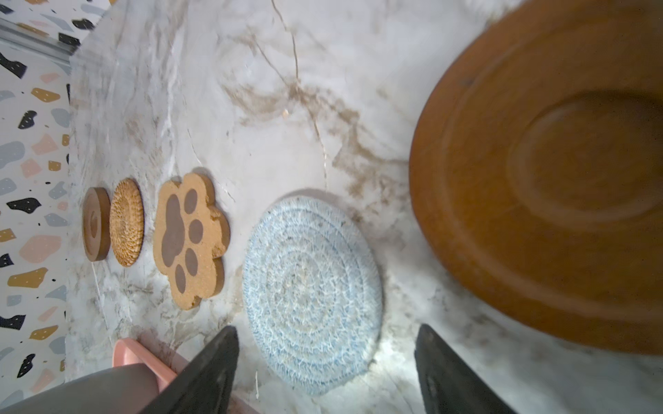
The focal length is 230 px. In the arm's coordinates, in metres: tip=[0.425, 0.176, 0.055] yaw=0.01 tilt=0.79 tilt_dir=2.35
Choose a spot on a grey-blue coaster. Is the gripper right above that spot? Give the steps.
Grey-blue coaster: at (311, 286)
Going straight down, the gripper lands at: (355, 315)
Error right in the image ≈ -0.028 m
Error up in the image ≈ 0.009 m
Image right, in the arm's axes = (cos(yaw), sin(yaw)) = (cos(0.01), sin(0.01)) = (1.000, 0.010)
Image up, in the arm's axes = (-sin(yaw), cos(yaw)) = (-0.010, 1.000)
Move = error right × image right + error up × image up = -0.028 × (1.000, 0.010) + 0.009 × (-0.010, 1.000) = (-0.028, 0.009) m
Goal = tip + move = (0.425, 0.176) + (-0.028, 0.009) = (0.397, 0.185) m
Length of the move = √((-0.028)² + 0.009²) = 0.029 m
Lined up (within 0.02 m)? 0.029 ≥ 0.02, so no
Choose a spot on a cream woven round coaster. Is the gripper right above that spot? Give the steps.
Cream woven round coaster: at (127, 225)
Going straight down, the gripper lands at: (355, 315)
Error right in the image ≈ -0.317 m
Error up in the image ≈ 0.042 m
Image right, in the arm's axes = (cos(yaw), sin(yaw)) = (cos(0.01), sin(0.01)) = (1.000, 0.010)
Image up, in the arm's axes = (-sin(yaw), cos(yaw)) = (-0.010, 1.000)
Move = error right × image right + error up × image up = -0.317 × (1.000, 0.010) + 0.042 × (-0.010, 1.000) = (-0.317, 0.039) m
Goal = tip + move = (0.425, 0.176) + (-0.317, 0.039) = (0.108, 0.215) m
Length of the move = √((-0.317)² + 0.039²) = 0.319 m
Lined up (within 0.02 m)? 0.319 ≥ 0.02, so no
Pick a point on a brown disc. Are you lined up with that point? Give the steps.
Brown disc: at (95, 201)
Going straight down, the gripper lands at: (355, 315)
Error right in the image ≈ -0.435 m
Error up in the image ≈ 0.075 m
Image right, in the arm's axes = (cos(yaw), sin(yaw)) = (cos(0.01), sin(0.01)) = (1.000, 0.010)
Image up, in the arm's axes = (-sin(yaw), cos(yaw)) = (-0.010, 1.000)
Move = error right × image right + error up × image up = -0.435 × (1.000, 0.010) + 0.075 × (-0.010, 1.000) = (-0.436, 0.071) m
Goal = tip + move = (0.425, 0.176) + (-0.436, 0.071) = (-0.011, 0.247) m
Length of the move = √((-0.436)² + 0.071²) = 0.442 m
Lined up (within 0.02 m)? 0.442 ≥ 0.02, so no
